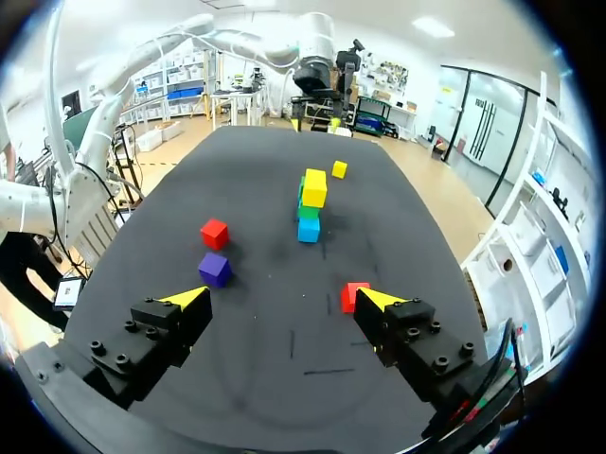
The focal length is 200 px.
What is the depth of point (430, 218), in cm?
40.3
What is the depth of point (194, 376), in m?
0.148
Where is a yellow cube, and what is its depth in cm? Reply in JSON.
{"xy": [339, 167], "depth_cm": 47.2}
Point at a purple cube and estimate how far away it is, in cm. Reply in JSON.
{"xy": [215, 271], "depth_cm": 22.4}
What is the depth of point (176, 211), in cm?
34.0
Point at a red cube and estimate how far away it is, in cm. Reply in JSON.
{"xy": [215, 234], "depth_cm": 27.0}
